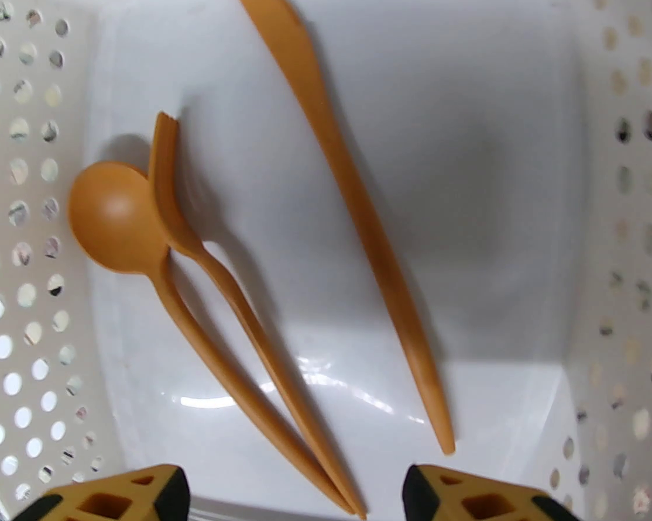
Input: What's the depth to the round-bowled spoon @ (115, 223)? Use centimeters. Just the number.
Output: 12.7
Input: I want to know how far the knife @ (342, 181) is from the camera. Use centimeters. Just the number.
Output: 12.0
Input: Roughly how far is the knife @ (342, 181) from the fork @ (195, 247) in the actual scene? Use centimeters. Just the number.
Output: 5.2
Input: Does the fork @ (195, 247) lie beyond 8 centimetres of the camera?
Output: yes
